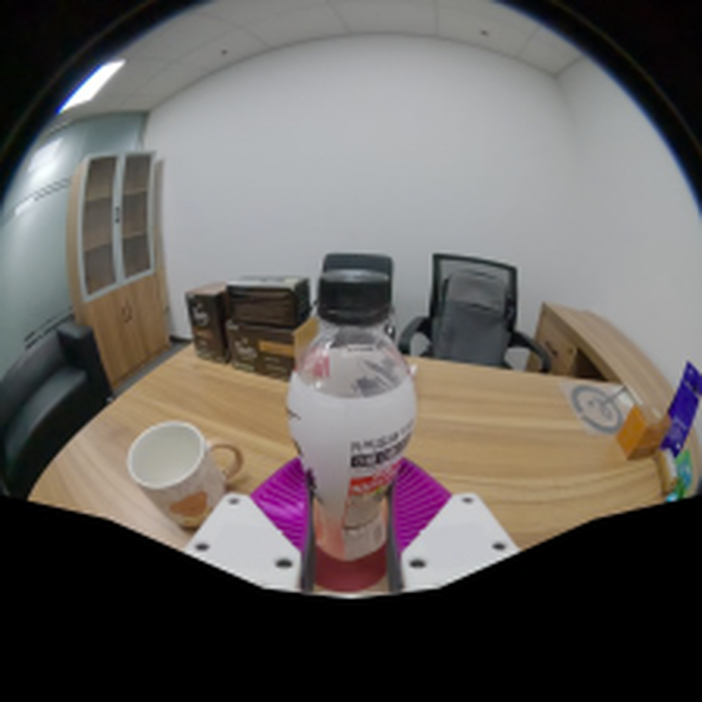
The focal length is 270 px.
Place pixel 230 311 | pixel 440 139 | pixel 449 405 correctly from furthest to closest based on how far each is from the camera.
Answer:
pixel 440 139, pixel 230 311, pixel 449 405

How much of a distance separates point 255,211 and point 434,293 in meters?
1.266

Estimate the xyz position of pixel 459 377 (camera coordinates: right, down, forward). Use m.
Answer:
(0.207, 0.053, 0.500)

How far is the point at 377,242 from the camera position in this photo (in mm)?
1491

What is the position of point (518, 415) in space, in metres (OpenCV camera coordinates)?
(0.281, 0.109, 0.390)

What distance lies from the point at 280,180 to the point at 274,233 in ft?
1.181

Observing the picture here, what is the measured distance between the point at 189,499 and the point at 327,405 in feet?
0.654

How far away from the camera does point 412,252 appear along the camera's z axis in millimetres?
1465

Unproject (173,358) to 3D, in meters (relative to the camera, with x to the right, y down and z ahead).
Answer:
(-0.405, 0.020, 0.531)

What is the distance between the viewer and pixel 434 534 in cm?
7.5

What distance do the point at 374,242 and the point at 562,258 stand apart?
1.177 meters

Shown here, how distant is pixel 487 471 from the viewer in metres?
0.294

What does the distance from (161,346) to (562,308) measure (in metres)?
2.919

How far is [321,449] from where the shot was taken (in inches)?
3.78

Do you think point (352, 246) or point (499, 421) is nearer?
point (499, 421)

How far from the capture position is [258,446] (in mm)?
334

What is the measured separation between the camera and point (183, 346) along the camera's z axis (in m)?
2.166

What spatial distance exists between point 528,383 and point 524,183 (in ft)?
4.445

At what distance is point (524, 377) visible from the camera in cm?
49.4

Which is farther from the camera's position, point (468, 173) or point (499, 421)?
point (468, 173)

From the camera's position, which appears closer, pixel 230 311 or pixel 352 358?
pixel 352 358

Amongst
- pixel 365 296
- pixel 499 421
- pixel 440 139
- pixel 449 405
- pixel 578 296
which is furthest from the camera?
pixel 578 296

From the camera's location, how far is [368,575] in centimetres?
18.1
